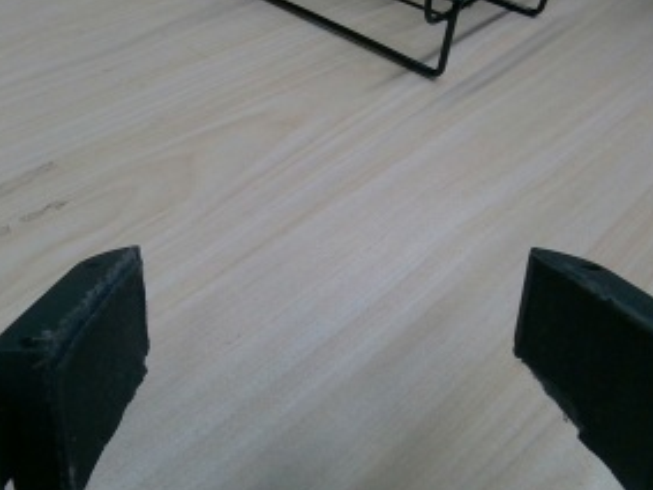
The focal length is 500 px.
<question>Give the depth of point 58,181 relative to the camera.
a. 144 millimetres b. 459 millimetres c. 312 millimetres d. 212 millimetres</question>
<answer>d</answer>
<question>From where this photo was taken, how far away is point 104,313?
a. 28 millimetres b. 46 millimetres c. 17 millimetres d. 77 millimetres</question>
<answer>d</answer>
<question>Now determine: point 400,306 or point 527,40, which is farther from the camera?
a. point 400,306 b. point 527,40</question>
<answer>b</answer>
